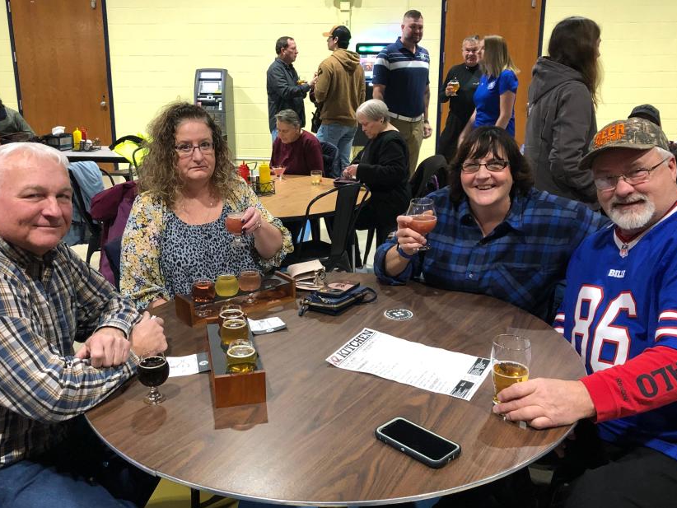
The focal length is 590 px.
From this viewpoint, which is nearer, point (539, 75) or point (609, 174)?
point (609, 174)

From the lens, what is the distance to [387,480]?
1173 millimetres

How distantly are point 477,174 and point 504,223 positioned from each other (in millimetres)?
204

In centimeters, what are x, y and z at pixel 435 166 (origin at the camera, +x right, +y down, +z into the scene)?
(68, -62, 416)

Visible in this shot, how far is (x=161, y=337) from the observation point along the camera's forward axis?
5.54ft

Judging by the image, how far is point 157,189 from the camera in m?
2.38

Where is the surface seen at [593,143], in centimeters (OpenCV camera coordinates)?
(78, -34, 182)

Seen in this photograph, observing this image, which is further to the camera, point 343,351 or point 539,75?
point 539,75

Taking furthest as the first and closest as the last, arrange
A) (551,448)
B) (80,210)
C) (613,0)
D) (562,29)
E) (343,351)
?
1. (613,0)
2. (80,210)
3. (562,29)
4. (343,351)
5. (551,448)

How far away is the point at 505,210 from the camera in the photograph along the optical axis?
2.18 m

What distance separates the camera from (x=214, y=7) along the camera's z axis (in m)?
8.11

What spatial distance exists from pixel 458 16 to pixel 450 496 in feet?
23.7

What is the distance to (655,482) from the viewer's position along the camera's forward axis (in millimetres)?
1416

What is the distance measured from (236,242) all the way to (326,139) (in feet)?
13.2

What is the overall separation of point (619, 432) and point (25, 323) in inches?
60.9

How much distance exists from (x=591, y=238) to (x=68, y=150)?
562 cm

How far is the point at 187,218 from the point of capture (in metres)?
2.40

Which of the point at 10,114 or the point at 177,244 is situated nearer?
the point at 177,244

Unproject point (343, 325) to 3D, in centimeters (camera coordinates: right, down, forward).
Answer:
(2, 23, 190)

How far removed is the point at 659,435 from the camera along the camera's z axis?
1531 mm

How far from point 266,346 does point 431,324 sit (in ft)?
1.74

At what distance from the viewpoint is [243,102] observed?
27.7 ft

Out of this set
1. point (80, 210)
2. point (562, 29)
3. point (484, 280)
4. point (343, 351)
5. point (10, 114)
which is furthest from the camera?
point (10, 114)
